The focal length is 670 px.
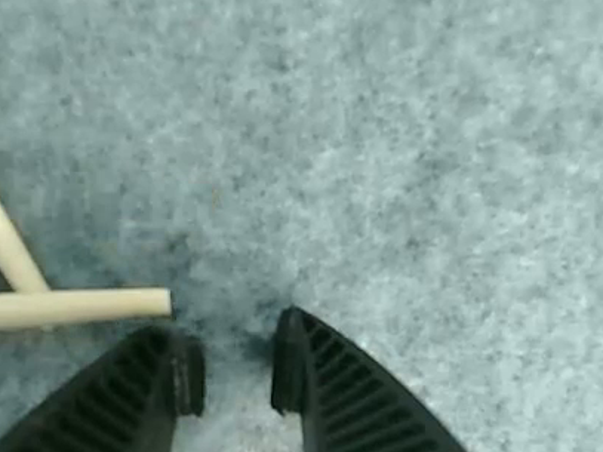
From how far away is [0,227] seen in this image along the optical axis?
10.4 cm

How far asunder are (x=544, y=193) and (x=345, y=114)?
38mm

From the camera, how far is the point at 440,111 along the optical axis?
0.385 ft

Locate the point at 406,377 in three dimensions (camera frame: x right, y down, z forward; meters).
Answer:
(0.019, 0.027, 0.124)

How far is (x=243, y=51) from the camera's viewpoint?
0.111 meters

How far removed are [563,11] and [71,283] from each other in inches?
3.80

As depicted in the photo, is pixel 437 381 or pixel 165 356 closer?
pixel 165 356

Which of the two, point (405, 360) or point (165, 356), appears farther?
point (405, 360)

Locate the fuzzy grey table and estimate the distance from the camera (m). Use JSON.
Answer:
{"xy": [473, 74], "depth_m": 0.117}

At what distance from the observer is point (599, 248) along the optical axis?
0.125m

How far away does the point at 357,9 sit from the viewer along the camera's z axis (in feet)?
0.370

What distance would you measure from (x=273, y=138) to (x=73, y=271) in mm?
41

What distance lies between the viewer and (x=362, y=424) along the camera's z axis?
9.8 centimetres

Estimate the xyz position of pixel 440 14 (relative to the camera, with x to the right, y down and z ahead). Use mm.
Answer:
(24, -36, 115)

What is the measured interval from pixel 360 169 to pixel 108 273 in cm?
4.7

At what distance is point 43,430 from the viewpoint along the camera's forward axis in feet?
0.282

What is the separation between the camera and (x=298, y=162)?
0.378ft
